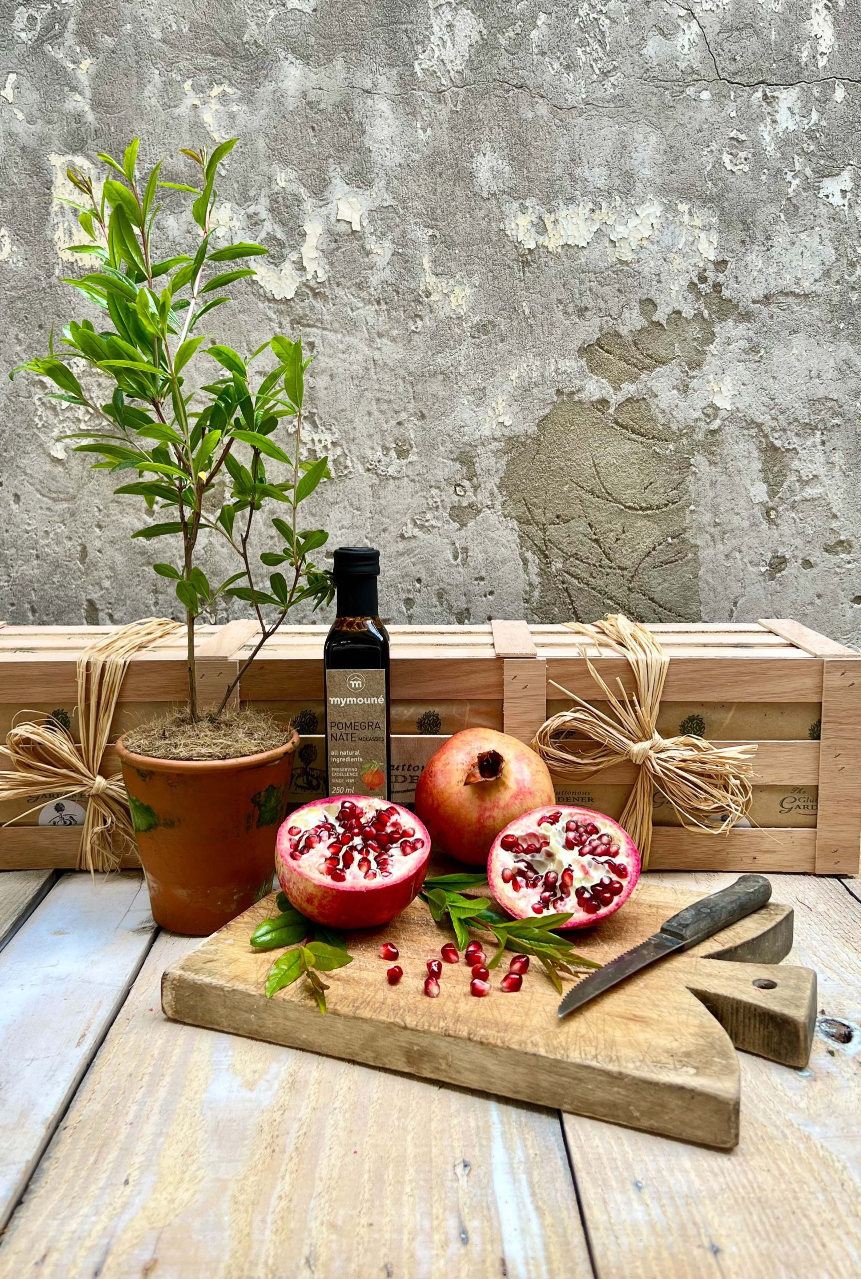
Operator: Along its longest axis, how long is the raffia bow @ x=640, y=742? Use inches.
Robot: About 7.4 inches, I think.
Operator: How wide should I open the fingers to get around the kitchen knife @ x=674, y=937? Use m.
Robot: It's about 0.019 metres across.
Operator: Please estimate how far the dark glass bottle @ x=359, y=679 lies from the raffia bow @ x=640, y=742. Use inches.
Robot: Somewhere around 8.2 inches.
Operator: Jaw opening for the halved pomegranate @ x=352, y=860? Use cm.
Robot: Looks like 9.4 centimetres.
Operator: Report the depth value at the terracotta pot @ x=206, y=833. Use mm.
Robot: That's 746 millimetres.
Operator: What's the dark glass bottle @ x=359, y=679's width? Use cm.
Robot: Roughly 4.2 centimetres.
